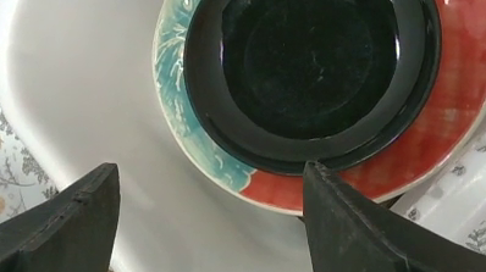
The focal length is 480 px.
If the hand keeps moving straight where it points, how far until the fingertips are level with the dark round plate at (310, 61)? 0.127 m
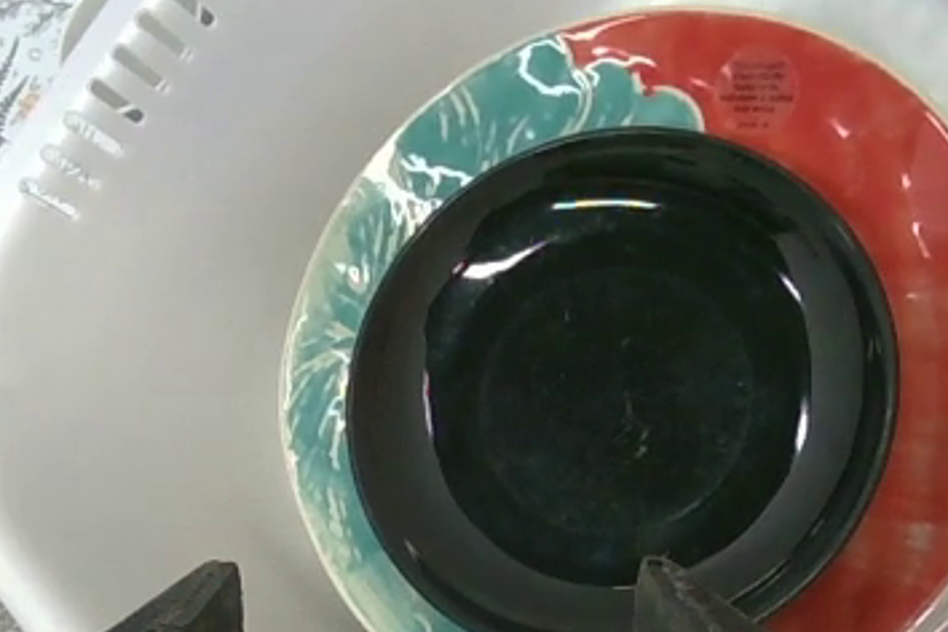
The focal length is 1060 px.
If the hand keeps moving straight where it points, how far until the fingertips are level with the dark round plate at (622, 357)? 0.129 m
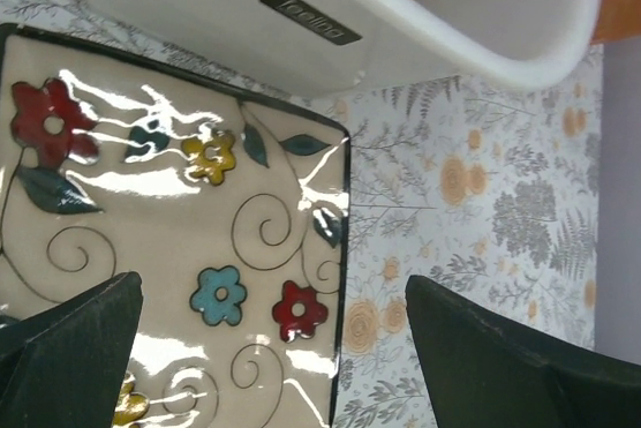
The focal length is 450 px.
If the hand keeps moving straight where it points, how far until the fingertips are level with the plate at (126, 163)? 0.088 m
